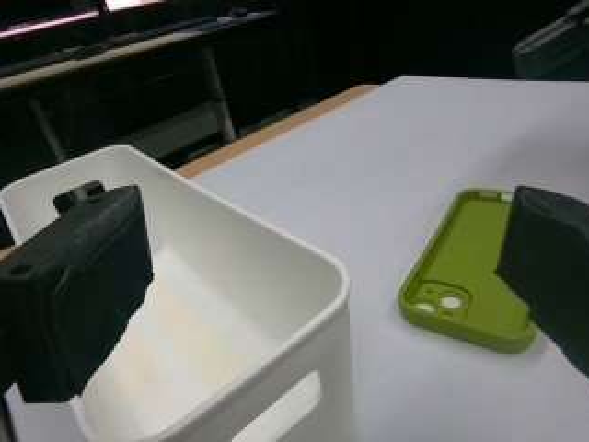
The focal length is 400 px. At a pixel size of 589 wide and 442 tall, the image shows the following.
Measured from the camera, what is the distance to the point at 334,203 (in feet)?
1.252

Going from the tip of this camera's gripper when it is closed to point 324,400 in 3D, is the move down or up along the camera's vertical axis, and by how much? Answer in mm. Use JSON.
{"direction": "down", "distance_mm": 67}

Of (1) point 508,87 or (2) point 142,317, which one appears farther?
(1) point 508,87

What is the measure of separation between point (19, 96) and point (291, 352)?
1.131 metres

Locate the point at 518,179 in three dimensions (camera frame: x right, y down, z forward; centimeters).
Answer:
(20.4, -3.8, 36.1)

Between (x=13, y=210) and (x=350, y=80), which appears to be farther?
(x=350, y=80)

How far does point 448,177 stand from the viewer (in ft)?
1.262

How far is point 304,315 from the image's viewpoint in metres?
0.193

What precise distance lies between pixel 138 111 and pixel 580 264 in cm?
222.7

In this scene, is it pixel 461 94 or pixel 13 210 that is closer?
pixel 13 210

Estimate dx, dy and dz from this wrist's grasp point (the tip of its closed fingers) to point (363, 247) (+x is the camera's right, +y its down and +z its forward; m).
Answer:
(0.044, 0.019, 0.205)

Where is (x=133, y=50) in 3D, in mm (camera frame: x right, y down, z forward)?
(-475, -502, 1176)

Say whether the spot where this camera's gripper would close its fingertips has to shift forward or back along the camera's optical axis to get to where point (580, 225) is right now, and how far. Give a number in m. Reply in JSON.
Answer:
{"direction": "back", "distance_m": 0.042}

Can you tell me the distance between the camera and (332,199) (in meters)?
0.389

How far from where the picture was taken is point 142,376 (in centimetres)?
24.3

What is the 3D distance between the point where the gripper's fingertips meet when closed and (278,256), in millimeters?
79

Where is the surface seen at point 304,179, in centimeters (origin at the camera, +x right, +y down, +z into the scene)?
(1.1, -4.5, 43.6)

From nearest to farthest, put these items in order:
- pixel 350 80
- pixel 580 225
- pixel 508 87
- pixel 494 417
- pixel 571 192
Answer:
pixel 580 225
pixel 494 417
pixel 571 192
pixel 508 87
pixel 350 80

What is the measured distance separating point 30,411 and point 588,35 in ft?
1.406

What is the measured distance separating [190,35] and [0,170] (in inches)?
42.61

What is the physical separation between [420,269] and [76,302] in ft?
0.766

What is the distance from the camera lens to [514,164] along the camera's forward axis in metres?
0.382

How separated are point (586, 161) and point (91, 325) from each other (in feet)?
1.411

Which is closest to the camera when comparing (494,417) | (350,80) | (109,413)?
(494,417)

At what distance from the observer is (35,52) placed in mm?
1507

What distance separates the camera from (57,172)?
313mm

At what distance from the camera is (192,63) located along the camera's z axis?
2.110m
